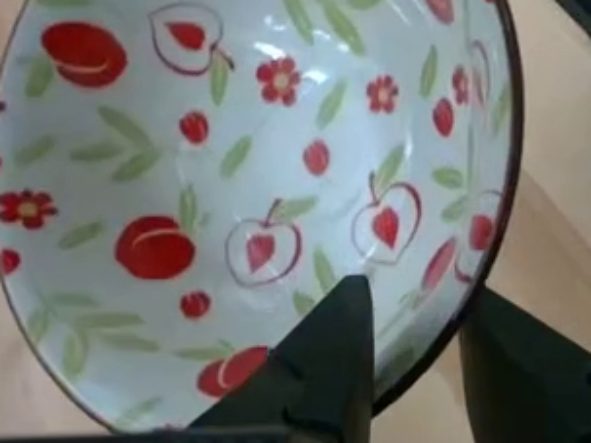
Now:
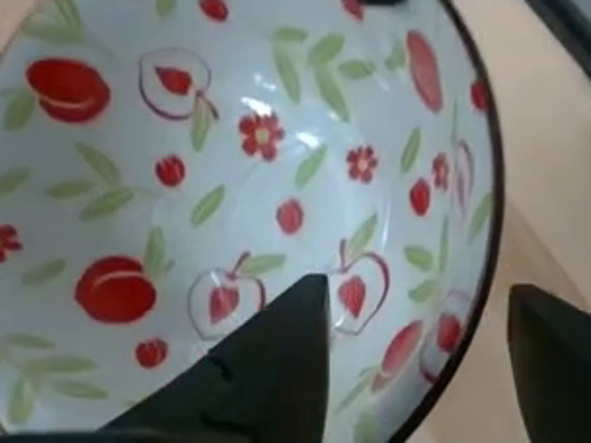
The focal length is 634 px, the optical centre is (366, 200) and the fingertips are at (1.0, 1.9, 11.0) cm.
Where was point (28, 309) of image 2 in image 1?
[70, 271]
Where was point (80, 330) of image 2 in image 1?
[123, 288]
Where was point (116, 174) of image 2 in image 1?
[142, 136]
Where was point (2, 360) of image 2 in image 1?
[51, 318]
